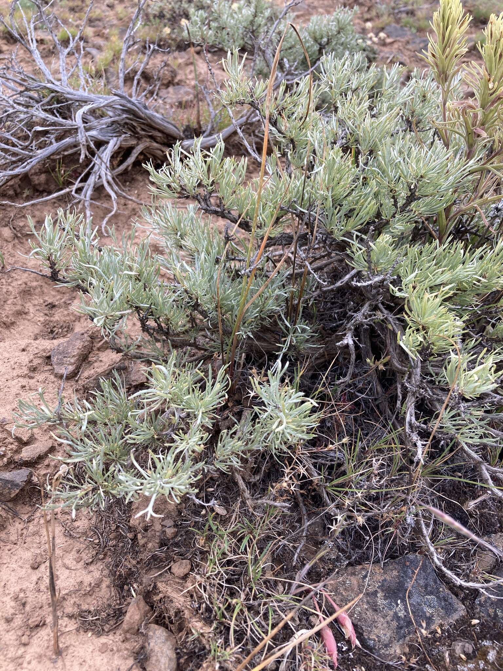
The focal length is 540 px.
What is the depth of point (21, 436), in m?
0.483
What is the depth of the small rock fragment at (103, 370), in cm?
54.3
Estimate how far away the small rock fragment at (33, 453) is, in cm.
47.6
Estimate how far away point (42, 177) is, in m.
0.730
